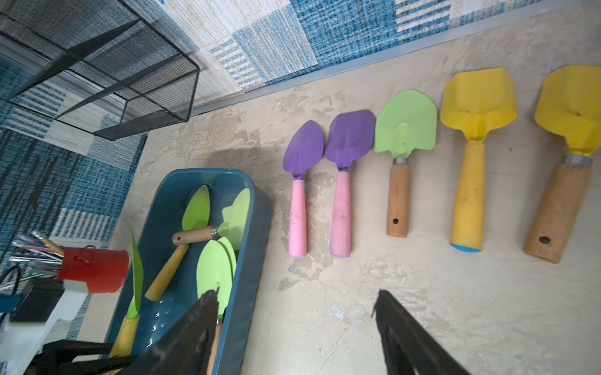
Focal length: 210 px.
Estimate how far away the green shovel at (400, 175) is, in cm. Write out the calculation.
Physical size ~ 19.3 cm
Endpoints: (395, 236), (409, 89)
Size in pixels = sqrt((409 - 395)**2 + (236 - 89)**2) = 148 px
Distance = focal length * physical size / size in pixels = 210 * 19.3 / 148 = 27.4 cm
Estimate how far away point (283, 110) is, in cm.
40.7
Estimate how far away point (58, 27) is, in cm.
42.1
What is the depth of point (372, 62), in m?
0.349
